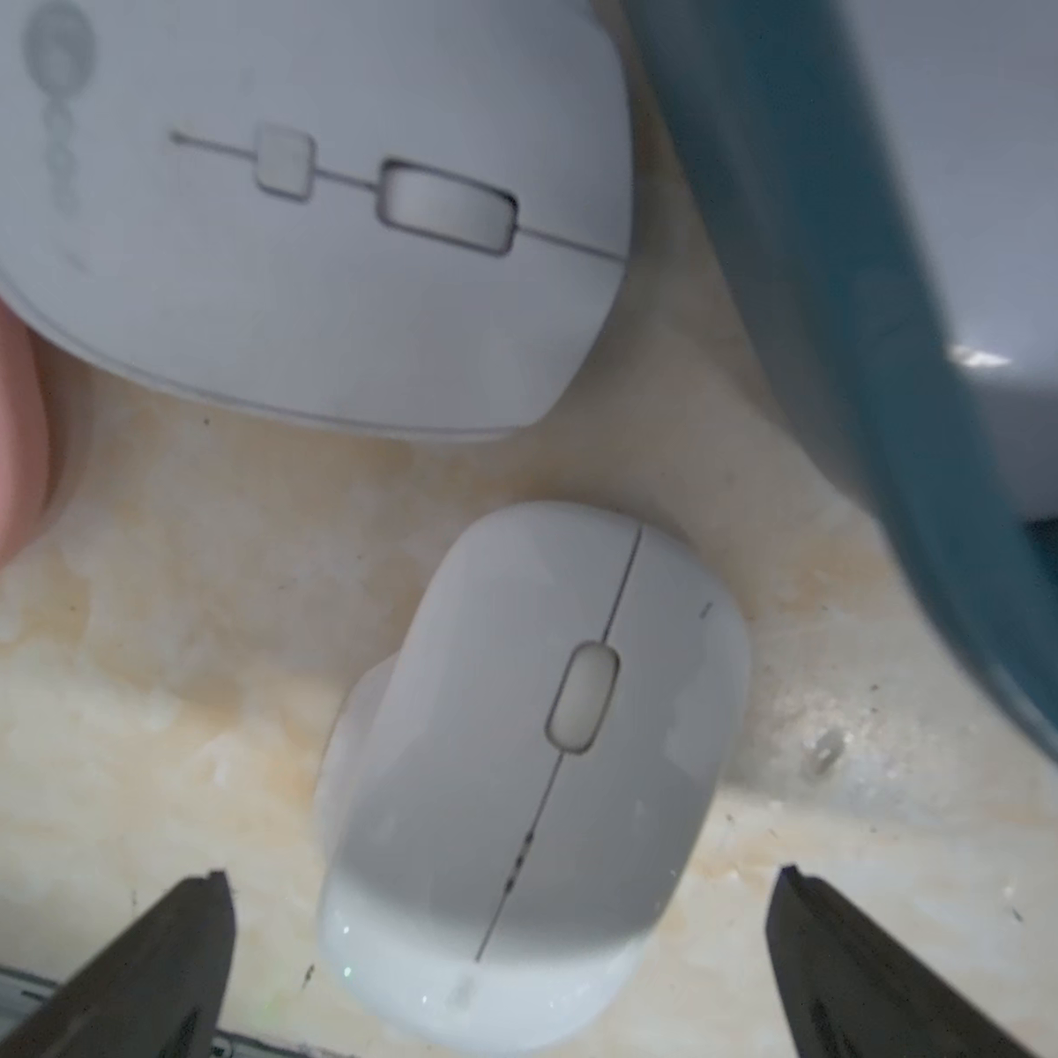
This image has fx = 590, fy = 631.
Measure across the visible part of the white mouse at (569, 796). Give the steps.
Real size ≈ 6.5 cm
Opposite edges: (350, 699), (690, 851)
Apparent size = sqrt((690 - 350)^2 + (851 - 699)^2) = 372 px
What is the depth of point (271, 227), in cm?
7.1
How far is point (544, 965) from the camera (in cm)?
9.5
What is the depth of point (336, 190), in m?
0.070
